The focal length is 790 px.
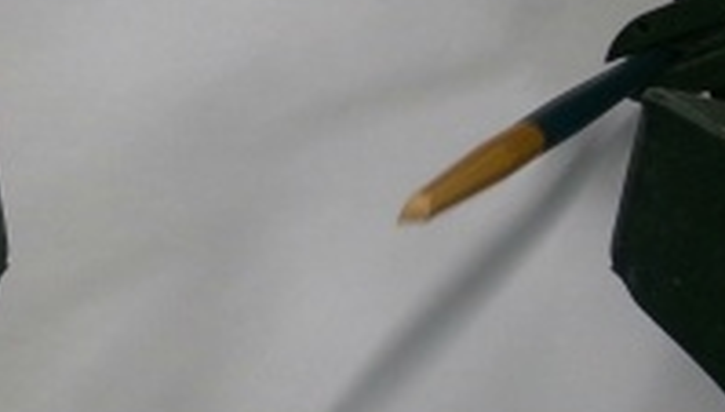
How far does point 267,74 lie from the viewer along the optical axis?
202mm

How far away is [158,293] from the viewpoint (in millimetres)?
171

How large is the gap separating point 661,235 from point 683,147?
0.037ft

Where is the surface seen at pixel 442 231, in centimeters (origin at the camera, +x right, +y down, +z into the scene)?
(1.9, 0.6, 20.3)

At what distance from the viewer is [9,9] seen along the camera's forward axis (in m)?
0.183

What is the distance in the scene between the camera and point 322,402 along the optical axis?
17.5 centimetres

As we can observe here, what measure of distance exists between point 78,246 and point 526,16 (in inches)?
5.78

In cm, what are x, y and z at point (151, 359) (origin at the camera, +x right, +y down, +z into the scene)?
(-4.5, 3.3, 16.5)

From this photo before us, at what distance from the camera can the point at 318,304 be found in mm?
184

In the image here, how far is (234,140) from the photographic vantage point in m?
0.192

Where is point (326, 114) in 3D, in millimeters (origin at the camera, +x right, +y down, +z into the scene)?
(-10, -23, 203)

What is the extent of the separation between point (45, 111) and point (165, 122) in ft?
0.092

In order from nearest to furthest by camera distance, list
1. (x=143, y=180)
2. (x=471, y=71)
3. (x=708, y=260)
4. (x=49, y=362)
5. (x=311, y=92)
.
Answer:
1. (x=708, y=260)
2. (x=49, y=362)
3. (x=143, y=180)
4. (x=311, y=92)
5. (x=471, y=71)

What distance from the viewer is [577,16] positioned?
0.248 metres

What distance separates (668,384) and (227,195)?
12.0 cm

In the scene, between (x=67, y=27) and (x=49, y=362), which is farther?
(x=67, y=27)

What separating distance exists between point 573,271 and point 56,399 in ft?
0.430

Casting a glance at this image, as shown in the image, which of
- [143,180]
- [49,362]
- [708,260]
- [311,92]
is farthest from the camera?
[311,92]

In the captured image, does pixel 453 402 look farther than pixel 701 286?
Yes

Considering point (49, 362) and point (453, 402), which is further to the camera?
point (453, 402)

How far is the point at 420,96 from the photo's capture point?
216 mm

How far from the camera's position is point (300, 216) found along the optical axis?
0.190 metres

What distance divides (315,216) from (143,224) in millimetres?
41
